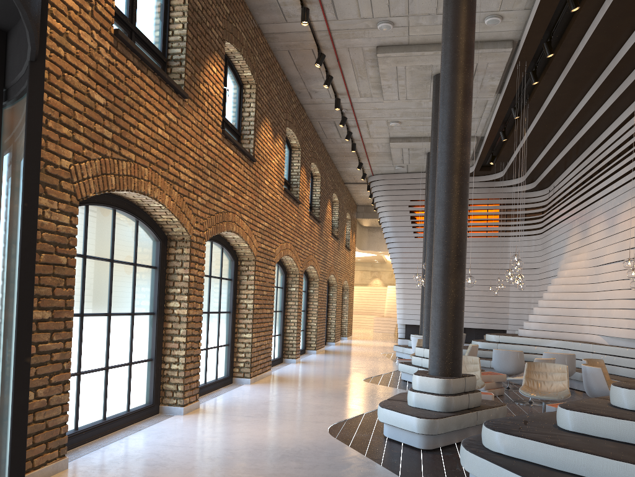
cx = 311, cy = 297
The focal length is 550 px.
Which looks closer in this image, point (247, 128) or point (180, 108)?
point (180, 108)

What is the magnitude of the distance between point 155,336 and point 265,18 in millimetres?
5715

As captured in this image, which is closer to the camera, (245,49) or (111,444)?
(111,444)

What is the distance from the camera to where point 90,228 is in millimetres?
5394

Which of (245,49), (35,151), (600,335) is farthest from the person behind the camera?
(600,335)

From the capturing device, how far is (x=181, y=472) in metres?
4.57

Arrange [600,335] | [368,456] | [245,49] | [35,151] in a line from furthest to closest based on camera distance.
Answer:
[600,335], [245,49], [368,456], [35,151]

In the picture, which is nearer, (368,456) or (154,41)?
(368,456)

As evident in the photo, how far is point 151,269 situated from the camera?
6671mm

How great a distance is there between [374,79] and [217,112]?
4880 mm

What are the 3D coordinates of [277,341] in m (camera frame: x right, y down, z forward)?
(-0.80, 1.05, 13.04)

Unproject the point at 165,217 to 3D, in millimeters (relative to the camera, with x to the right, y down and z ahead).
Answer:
(-1722, -944, 6454)

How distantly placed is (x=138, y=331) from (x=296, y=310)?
717 centimetres

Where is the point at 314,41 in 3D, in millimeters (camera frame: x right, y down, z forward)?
(53, -4570, 9782)

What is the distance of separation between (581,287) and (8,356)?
1199 centimetres

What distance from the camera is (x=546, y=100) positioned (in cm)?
1143

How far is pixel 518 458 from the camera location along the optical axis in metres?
4.02

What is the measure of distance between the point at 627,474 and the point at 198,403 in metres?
5.21

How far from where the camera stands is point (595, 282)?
11583mm

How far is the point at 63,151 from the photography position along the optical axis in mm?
4342

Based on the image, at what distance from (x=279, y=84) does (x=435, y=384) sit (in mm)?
7345

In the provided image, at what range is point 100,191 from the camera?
4.89 metres

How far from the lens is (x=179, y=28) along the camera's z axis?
21.5 ft
